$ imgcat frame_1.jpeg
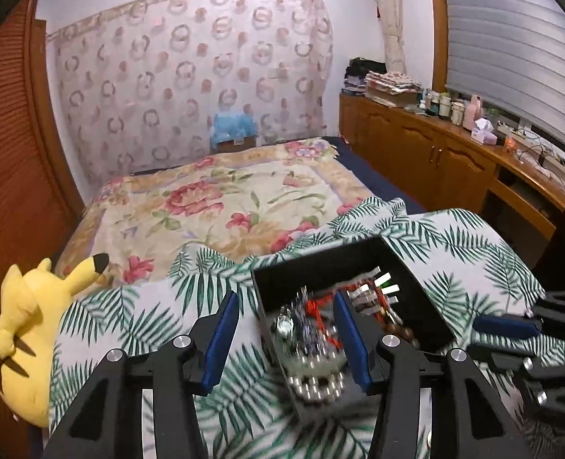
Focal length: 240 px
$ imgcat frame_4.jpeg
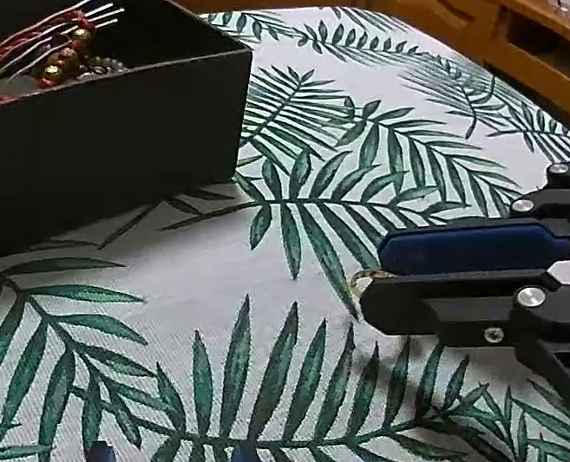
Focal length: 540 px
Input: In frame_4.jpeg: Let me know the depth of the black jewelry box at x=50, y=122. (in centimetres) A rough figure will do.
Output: 14
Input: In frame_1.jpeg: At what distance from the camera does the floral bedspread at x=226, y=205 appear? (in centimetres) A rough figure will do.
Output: 90
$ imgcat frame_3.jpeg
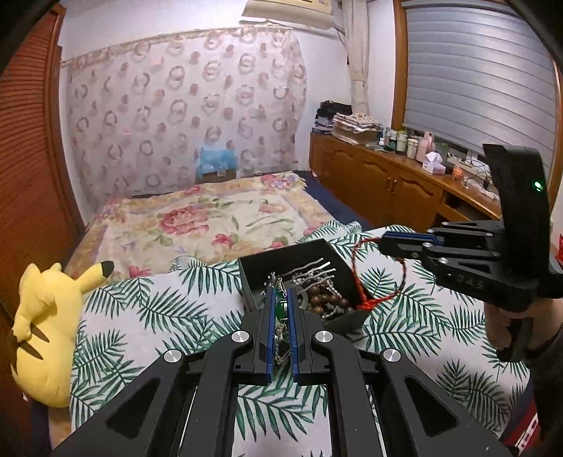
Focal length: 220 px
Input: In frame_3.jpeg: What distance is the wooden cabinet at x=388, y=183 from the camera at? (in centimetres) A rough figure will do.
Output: 139
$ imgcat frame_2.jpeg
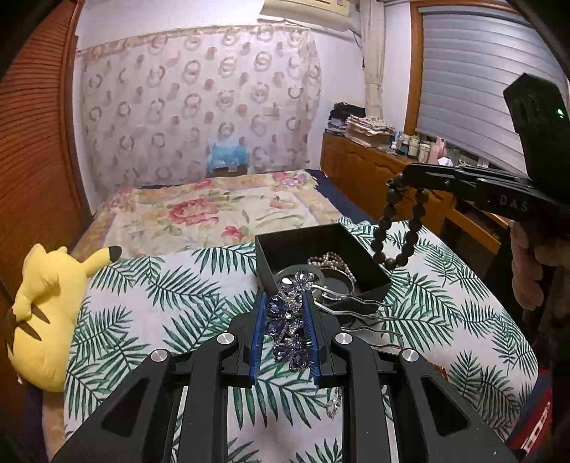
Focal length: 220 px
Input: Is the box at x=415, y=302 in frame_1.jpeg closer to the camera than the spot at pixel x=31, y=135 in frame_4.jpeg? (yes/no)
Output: no
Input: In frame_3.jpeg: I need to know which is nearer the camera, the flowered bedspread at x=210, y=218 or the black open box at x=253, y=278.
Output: black open box
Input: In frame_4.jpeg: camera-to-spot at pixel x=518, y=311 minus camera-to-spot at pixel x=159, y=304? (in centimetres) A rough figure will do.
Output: -4
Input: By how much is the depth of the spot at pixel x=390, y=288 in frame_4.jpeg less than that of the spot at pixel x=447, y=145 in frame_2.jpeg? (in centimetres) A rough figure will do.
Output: 111
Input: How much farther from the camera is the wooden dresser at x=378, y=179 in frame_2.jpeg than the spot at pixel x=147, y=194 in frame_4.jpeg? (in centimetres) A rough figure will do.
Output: 135
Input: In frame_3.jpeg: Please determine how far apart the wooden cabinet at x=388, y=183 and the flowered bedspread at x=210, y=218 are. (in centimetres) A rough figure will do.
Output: 118
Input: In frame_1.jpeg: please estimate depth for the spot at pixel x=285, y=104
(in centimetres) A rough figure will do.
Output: 181
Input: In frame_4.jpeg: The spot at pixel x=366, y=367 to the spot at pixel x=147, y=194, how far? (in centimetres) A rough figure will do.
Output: 10
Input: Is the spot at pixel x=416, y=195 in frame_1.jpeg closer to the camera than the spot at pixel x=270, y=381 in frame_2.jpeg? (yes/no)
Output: no
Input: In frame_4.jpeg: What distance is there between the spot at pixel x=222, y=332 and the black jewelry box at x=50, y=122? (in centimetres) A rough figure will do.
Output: 8
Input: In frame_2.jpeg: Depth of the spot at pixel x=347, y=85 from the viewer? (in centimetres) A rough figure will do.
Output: 180
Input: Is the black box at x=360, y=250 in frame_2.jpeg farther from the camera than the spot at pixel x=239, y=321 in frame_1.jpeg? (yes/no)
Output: yes
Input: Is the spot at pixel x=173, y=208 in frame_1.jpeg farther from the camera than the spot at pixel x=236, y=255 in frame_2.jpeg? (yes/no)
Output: yes
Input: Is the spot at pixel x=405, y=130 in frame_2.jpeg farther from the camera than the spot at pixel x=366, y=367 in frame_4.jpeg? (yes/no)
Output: yes
